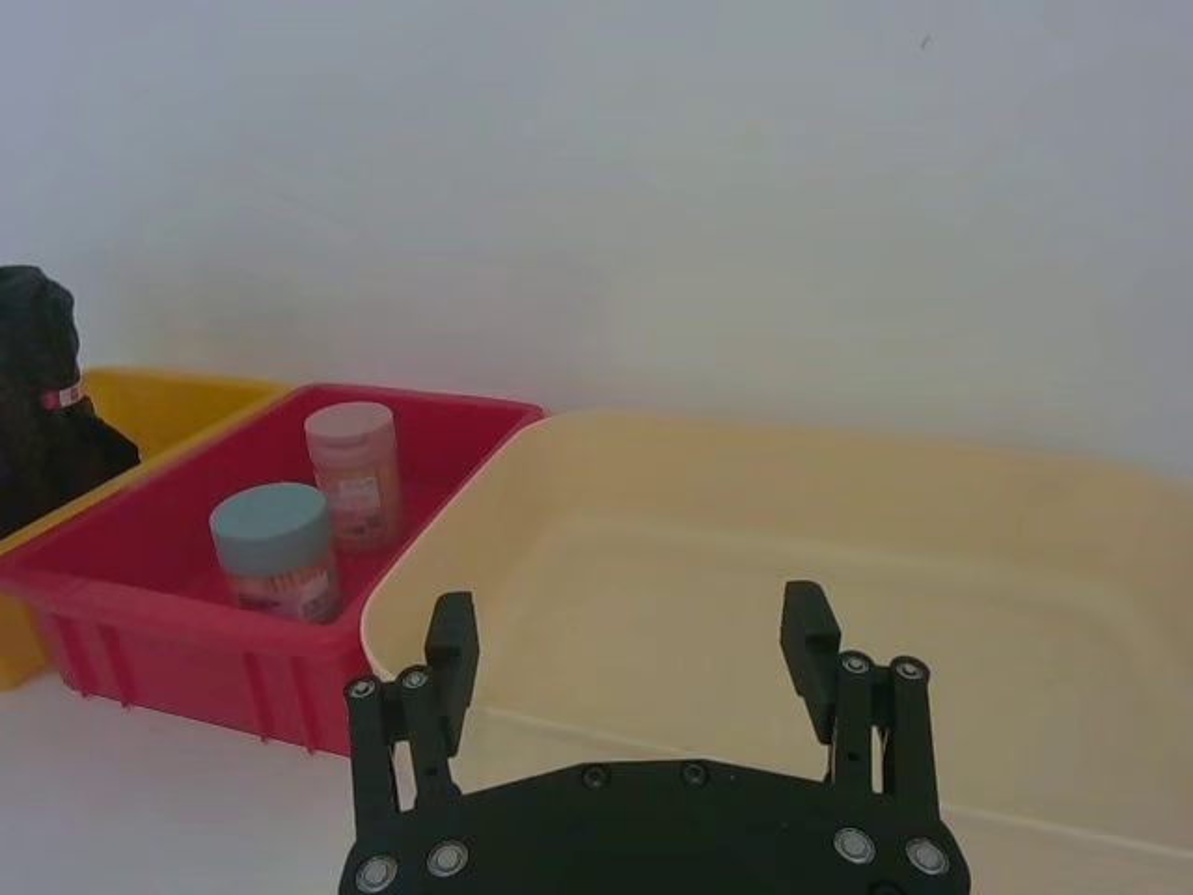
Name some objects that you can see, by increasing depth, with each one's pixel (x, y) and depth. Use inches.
red plastic bin: [129, 599]; 11.6 in
jar with blue lid: [273, 543]; 12.3 in
jar with pink lid: [351, 446]; 16.0 in
beige plastic bin: [627, 575]; 16.7 in
black bag: [54, 448]; 17.3 in
yellow plastic bin: [166, 413]; 20.8 in

